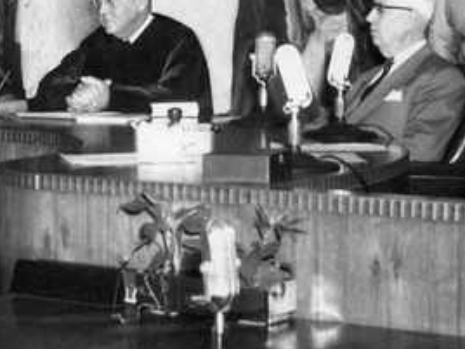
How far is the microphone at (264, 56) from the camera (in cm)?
705.1
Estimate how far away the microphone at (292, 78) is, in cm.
494.9
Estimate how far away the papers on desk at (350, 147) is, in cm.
544.5
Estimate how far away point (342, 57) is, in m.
5.930
